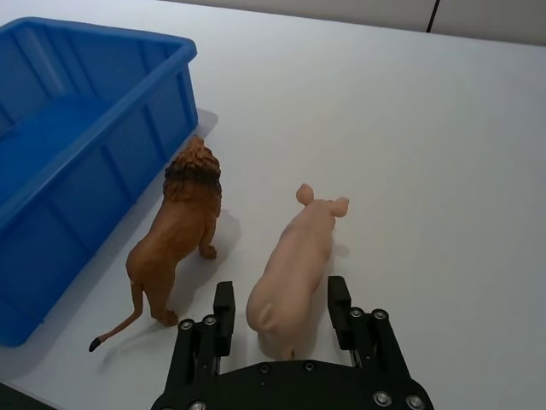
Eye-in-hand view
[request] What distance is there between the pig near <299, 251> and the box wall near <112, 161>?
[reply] About 13.3 cm
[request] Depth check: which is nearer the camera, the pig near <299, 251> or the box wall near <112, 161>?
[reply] The pig
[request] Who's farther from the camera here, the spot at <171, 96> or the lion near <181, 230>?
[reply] The spot at <171, 96>
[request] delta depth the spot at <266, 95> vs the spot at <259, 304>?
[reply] About 19.1 cm
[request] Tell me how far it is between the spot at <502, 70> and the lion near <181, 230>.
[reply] About 37.7 cm
